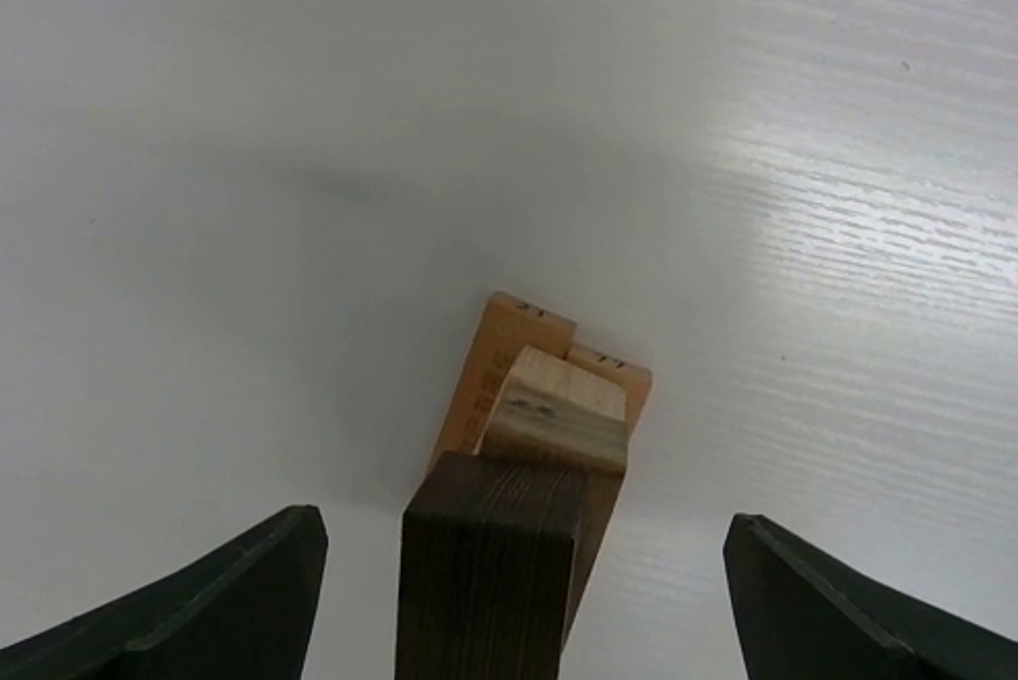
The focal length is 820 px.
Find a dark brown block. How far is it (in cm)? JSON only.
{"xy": [488, 550], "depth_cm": 13.7}
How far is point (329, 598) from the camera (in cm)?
26.9
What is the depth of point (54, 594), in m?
0.284
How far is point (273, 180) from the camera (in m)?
0.228
